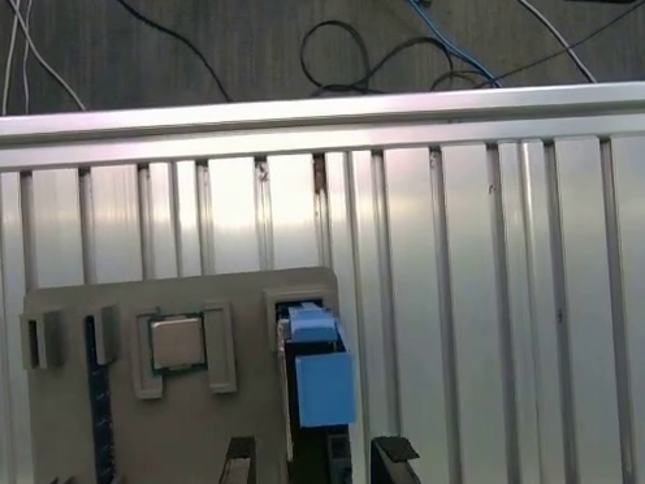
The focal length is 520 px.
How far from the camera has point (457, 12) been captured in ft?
4.11

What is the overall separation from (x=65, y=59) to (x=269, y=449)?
115.1cm

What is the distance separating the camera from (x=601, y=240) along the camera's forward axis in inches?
14.56

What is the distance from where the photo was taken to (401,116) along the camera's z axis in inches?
14.29

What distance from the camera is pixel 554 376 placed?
0.36 metres

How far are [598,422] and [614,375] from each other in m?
0.03

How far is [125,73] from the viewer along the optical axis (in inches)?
46.18

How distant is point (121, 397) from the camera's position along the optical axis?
32.3 centimetres

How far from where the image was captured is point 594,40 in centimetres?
128.2

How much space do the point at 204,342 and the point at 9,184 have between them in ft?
0.56

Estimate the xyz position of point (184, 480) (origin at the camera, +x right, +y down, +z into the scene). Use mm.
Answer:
(-90, 155, 323)

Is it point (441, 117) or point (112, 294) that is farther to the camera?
point (441, 117)

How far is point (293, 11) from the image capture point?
121.5 cm

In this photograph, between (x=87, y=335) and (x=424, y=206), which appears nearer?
(x=87, y=335)

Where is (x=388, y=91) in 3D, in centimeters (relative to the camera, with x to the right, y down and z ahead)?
(15.1, -34.9, 122.8)

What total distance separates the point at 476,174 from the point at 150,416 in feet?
0.90

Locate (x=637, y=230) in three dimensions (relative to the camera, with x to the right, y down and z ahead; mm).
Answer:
(218, -7, 373)

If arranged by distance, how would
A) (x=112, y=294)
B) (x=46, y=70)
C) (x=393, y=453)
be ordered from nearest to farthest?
(x=393, y=453) → (x=112, y=294) → (x=46, y=70)

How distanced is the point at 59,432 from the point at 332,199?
23.7 cm

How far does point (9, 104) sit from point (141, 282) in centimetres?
107.5

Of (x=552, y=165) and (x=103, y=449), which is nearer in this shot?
(x=103, y=449)

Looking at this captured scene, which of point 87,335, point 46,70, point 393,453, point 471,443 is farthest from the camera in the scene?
point 46,70

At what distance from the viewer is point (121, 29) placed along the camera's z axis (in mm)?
1177
